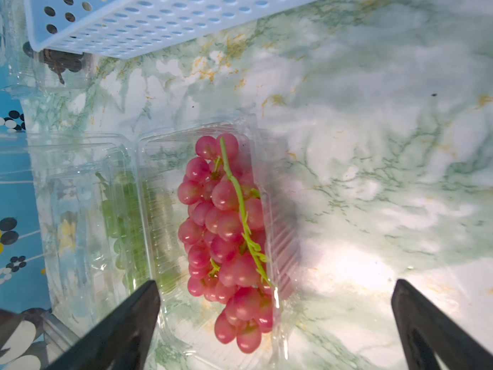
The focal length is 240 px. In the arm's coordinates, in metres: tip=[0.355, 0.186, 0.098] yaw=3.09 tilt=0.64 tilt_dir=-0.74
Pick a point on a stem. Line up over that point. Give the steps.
Stem: at (254, 248)
Going straight down, the gripper lands at: (331, 225)
Error right in the image: about -0.035 m
Error up in the image: about -0.006 m
Image right, in the arm's axes = (cos(yaw), sin(yaw)) = (cos(3.09), sin(3.09)) = (-0.999, 0.052)
Image up, in the arm's axes = (-sin(yaw), cos(yaw)) = (-0.052, -0.999)
Move = error right * image right + error up * image up = -0.035 * (-0.999, 0.052) + (-0.006) * (-0.052, -0.999) = (0.035, 0.004) m
Goal = tip + move = (0.355, 0.186) + (0.035, 0.004) = (0.390, 0.190) m
Distance to move = sqrt(0.035^2 + 0.004^2) = 0.035 m
Lined up to begin with (within 0.02 m)? 0.035 >= 0.02, so no
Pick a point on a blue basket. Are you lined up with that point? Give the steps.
Blue basket: at (124, 2)
Going straight down, the gripper lands at: (331, 225)
Error right in the image: about -0.109 m
Error up in the image: about 0.136 m
Image right, in the arm's axes = (cos(yaw), sin(yaw)) = (cos(3.09), sin(3.09)) = (-0.999, 0.052)
Image up, in the arm's axes = (-sin(yaw), cos(yaw)) = (-0.052, -0.999)
Move = error right * image right + error up * image up = -0.109 * (-0.999, 0.052) + 0.136 * (-0.052, -0.999) = (0.102, -0.142) m
Goal = tip + move = (0.355, 0.186) + (0.102, -0.142) = (0.457, 0.044) m
Distance to move = sqrt(0.102^2 + (-0.142)^2) = 0.175 m
Lined up (within 0.02 m)? 0.175 >= 0.02, so no
